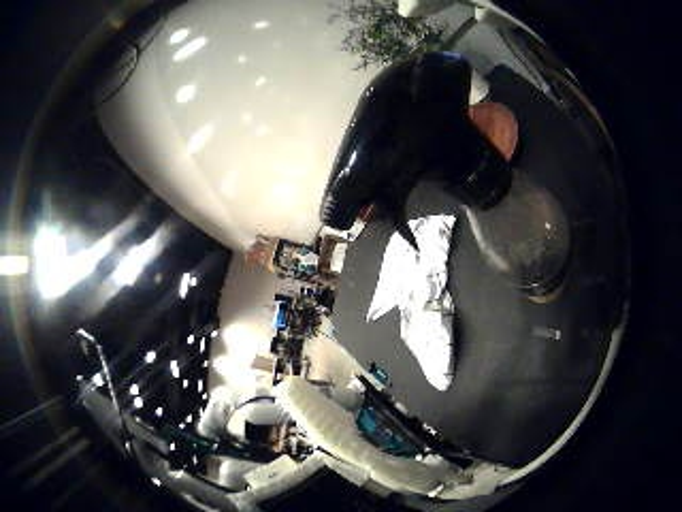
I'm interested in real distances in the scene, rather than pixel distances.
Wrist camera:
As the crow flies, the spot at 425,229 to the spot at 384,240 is 293 mm.
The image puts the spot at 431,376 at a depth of 230 mm.
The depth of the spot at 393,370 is 349 mm.
